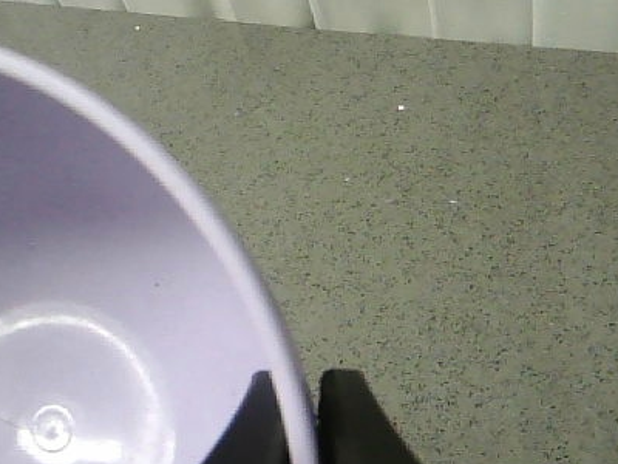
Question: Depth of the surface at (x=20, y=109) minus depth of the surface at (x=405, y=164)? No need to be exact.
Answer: -50cm

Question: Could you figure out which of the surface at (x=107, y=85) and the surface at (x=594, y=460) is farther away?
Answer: the surface at (x=107, y=85)

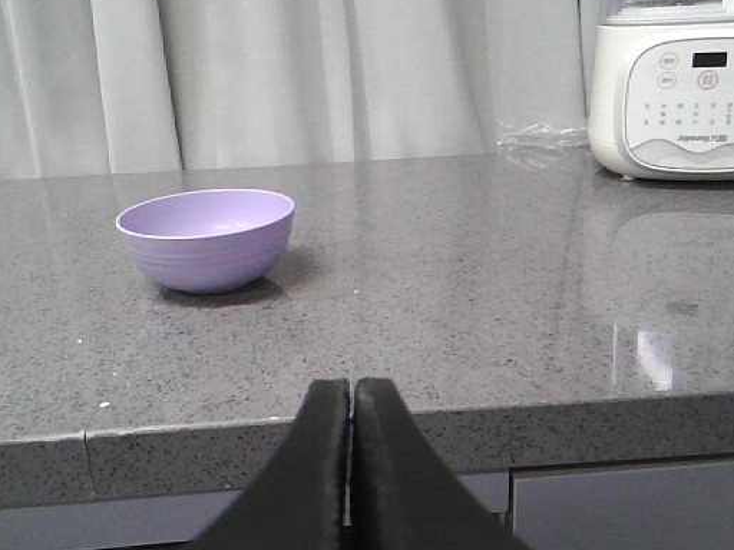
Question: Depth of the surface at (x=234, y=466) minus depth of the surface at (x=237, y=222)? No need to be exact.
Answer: -22cm

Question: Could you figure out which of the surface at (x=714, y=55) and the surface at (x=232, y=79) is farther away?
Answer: the surface at (x=232, y=79)

